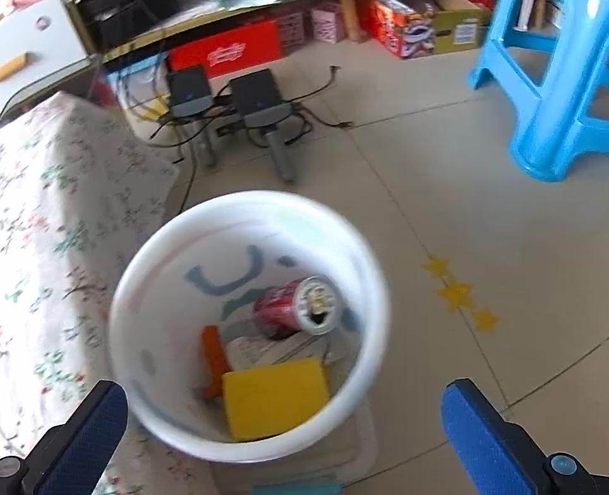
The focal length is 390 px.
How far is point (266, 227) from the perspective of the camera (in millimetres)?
312

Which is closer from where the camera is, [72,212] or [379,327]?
[379,327]

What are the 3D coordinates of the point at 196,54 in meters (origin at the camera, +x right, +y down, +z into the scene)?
(-0.261, -0.483, 0.857)

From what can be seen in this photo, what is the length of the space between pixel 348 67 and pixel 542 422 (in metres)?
0.872

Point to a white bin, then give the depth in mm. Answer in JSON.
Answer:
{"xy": [247, 450], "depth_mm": 194}

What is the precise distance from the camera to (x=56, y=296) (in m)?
0.243

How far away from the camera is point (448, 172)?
0.701m

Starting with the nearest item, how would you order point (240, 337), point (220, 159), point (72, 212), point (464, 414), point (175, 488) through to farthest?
point (464, 414), point (175, 488), point (72, 212), point (240, 337), point (220, 159)

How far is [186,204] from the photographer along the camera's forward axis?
2.294 feet

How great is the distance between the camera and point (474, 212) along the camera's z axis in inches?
25.49

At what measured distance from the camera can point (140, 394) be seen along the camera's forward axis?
0.220 meters

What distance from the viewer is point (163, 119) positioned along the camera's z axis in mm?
780

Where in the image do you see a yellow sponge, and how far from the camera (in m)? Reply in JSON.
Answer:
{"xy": [274, 397], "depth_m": 0.306}

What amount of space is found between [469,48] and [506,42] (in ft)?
0.816

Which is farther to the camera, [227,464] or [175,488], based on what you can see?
[227,464]

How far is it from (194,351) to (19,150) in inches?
12.12

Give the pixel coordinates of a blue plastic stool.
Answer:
[593, 52]

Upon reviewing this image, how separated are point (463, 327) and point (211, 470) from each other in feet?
1.313

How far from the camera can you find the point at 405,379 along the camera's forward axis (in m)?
0.504

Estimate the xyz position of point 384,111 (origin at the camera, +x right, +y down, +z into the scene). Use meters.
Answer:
(0.176, -0.298, 0.806)

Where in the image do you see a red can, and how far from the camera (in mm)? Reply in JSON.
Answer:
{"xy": [294, 310], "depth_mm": 316}
